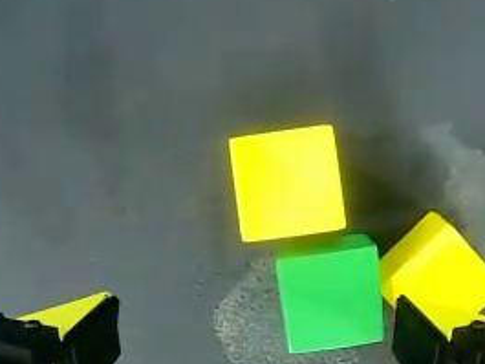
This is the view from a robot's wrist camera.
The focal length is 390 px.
**To get to the green cube near (x=328, y=278), does the yellow cube near (x=288, y=187) need to travel up or down in the frame?
A: down
B: up**
A

**Would the robot find the yellow cube near (x=288, y=187) too wide for its fingers, which open to 10 mm?
A: No
B: Yes**
B

**The camera is staying still. Which way should the green cube near (x=328, y=278) move so it's centred from side to side in the photo?
A: left
B: right**
A

